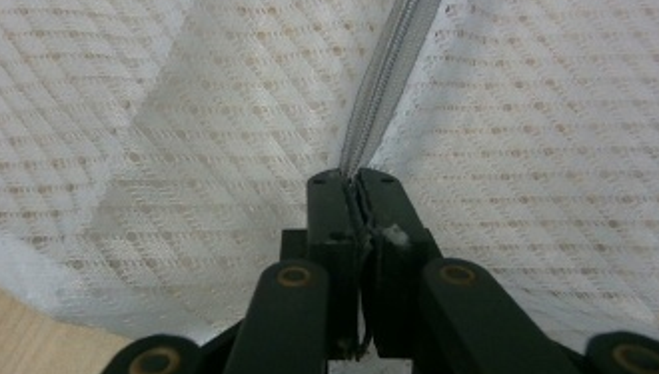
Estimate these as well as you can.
### I want to know how far point [268, 209] is from point [368, 19]. Give it in cm. Answer in a sentence.
They're about 6.2 cm apart.

### distance from point [520, 113] to point [162, 49]? Give it in cm. Tell me briefly.
About 10.2 cm, straight-line.

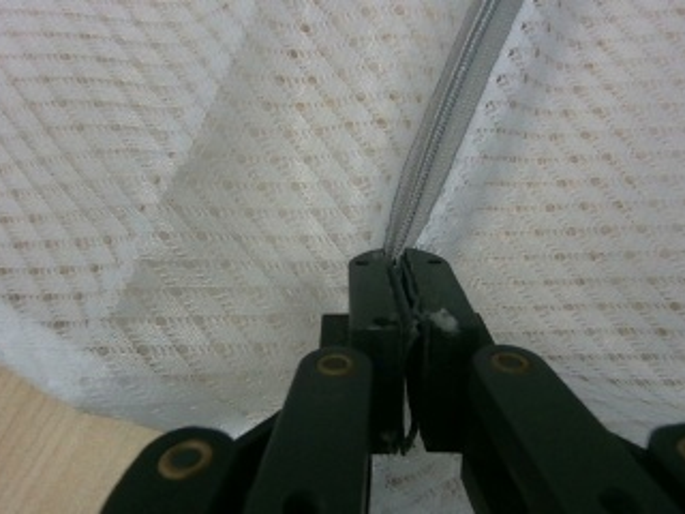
### I want to know how far point [63, 35] is from point [677, 358]. Give it in cm. Answer in a sentence.
They're about 17.8 cm apart.

### distance from point [397, 348] to point [397, 388]? Give it in cm. Tell me briefly.
About 0.7 cm, straight-line.

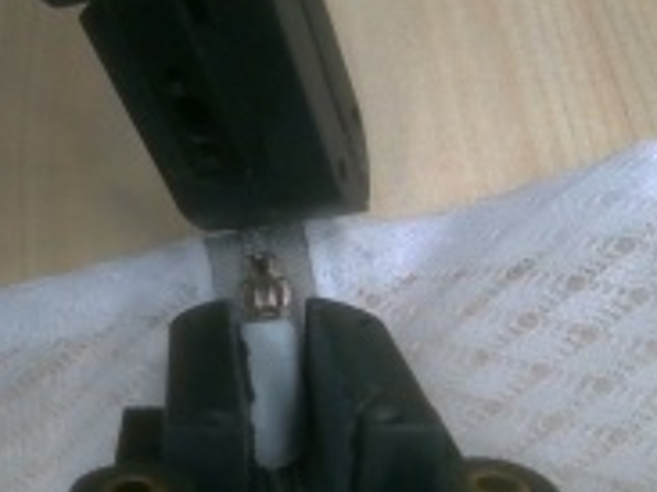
### I want to know how far point [439, 48] is from point [579, 181]. Give it in cm. Answer in a sentence.
They're about 3.3 cm apart.

### distance from point [454, 184] to point [5, 274]? Give it in cm. Tell me briefly.
About 7.5 cm, straight-line.

